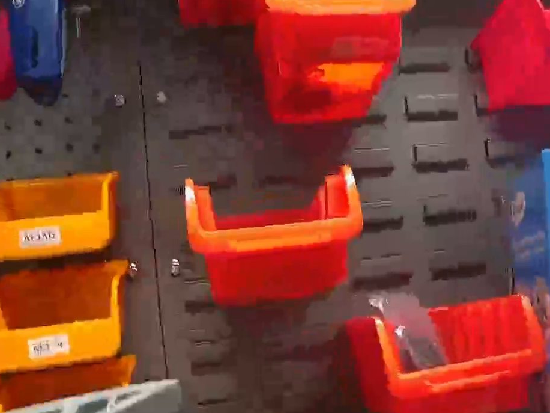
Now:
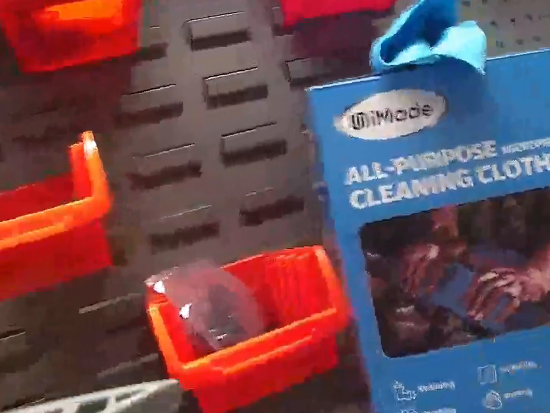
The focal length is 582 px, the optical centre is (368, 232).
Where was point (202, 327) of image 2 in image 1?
[410, 348]
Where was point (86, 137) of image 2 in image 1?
[346, 170]
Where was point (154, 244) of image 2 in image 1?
[354, 284]
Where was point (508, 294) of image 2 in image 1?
out of view
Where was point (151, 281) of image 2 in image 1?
[373, 301]
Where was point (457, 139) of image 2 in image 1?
out of view
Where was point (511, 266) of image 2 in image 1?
out of view
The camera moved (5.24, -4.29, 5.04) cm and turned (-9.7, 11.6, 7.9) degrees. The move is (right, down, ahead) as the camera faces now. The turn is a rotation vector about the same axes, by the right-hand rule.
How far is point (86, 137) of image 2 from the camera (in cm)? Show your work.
In image 1: (346, 170)
Lens distortion: too large to triangulate
Estimated depth ≈ 29.8 cm
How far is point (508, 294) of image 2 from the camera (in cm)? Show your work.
In image 1: out of view, so can't triangulate
Estimated depth ≈ 31.3 cm
